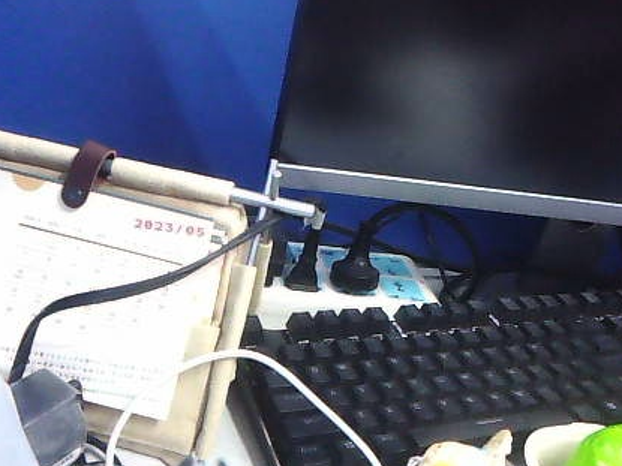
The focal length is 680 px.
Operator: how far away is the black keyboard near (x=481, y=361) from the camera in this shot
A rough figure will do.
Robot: Roughly 18 inches from the viewpoint.
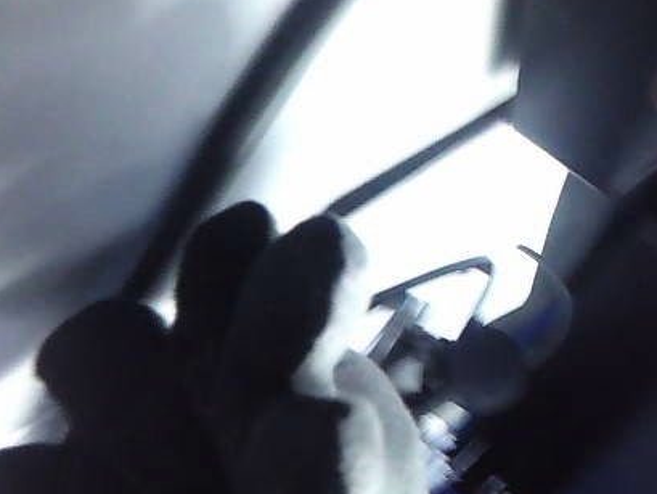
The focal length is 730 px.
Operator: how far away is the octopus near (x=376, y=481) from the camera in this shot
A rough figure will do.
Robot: Roughly 3 inches from the viewpoint.
